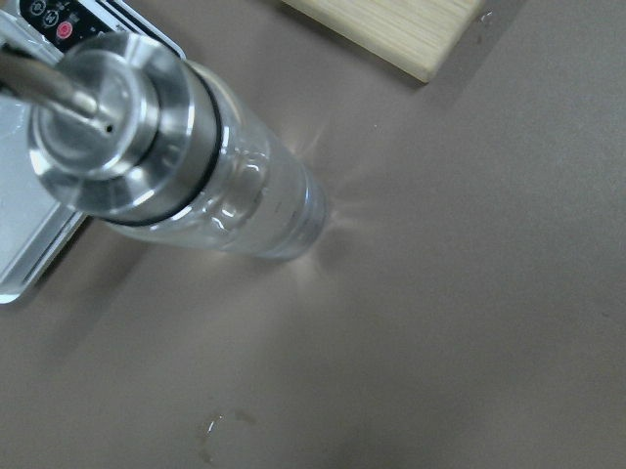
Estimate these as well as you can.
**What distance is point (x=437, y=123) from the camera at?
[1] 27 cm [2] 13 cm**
1

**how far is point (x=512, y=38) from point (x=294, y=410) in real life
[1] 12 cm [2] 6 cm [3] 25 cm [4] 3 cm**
3

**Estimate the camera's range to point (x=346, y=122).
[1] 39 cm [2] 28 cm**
2

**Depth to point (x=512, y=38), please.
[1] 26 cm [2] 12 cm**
1

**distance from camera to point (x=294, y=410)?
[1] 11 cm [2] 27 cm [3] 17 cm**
2

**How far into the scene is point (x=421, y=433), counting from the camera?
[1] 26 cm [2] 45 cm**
1

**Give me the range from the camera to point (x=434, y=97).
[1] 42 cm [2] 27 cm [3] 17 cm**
2

